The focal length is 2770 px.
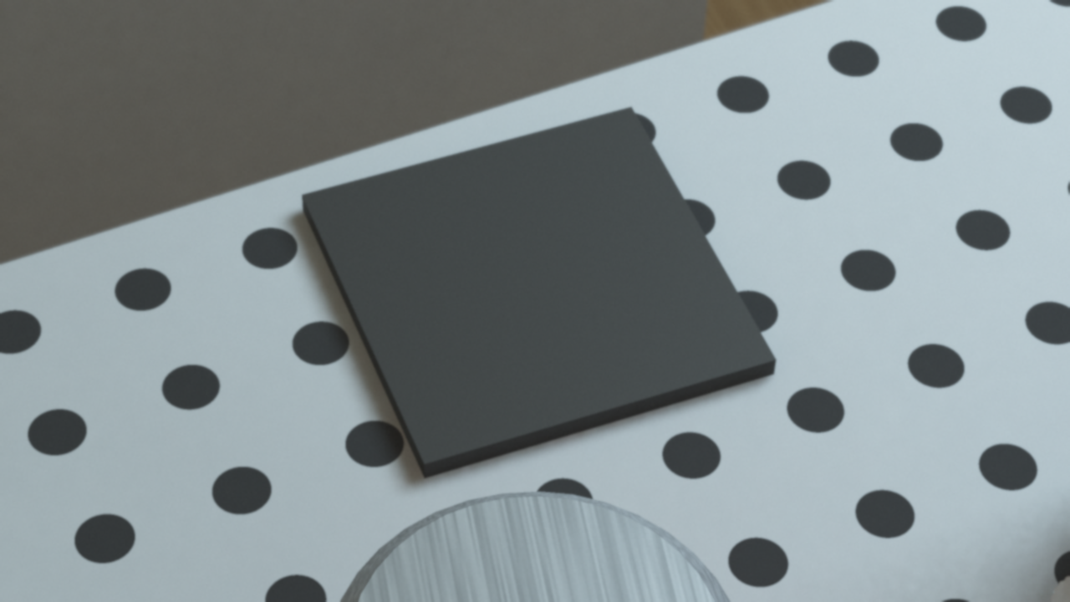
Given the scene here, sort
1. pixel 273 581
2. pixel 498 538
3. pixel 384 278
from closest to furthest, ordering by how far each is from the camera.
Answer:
pixel 498 538, pixel 273 581, pixel 384 278

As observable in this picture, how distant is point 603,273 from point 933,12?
0.135 metres

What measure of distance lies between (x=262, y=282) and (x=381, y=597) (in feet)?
0.664

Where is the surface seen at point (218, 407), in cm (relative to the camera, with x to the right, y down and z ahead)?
(-7.4, 2.5, 65.0)

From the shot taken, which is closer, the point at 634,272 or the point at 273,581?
the point at 273,581

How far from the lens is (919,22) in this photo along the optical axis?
2.429ft

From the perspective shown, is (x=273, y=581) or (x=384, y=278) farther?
(x=384, y=278)

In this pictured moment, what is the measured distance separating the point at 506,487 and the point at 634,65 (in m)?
0.142

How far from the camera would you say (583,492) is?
0.637 meters

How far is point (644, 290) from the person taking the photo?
0.670 meters

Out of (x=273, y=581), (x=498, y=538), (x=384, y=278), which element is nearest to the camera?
(x=498, y=538)

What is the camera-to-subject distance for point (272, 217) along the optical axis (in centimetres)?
68.9

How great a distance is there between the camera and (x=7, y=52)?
0.916 metres

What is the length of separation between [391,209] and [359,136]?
342 millimetres

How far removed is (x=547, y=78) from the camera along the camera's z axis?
3.430ft

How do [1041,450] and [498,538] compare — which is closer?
[498,538]

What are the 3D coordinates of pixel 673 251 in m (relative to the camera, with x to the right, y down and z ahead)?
(0.034, -0.012, 0.678)

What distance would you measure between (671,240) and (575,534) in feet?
0.642

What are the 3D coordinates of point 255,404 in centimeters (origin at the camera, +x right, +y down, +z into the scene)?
(-6.6, 2.4, 65.1)

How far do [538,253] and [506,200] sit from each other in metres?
0.019

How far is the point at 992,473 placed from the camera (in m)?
0.644

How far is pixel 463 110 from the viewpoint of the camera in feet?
3.405

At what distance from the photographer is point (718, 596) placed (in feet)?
1.605
